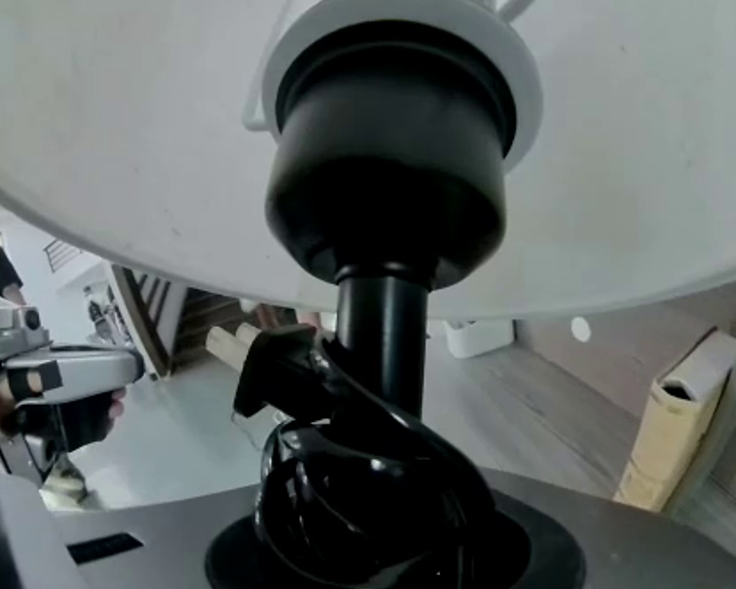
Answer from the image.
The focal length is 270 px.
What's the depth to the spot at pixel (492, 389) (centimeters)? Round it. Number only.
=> 50
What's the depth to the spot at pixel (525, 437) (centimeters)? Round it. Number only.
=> 35
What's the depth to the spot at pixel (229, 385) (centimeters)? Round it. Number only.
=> 199
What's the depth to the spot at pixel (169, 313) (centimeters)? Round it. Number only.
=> 303
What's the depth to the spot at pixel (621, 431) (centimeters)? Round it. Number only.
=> 27
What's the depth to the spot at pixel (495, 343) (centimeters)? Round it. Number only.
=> 63
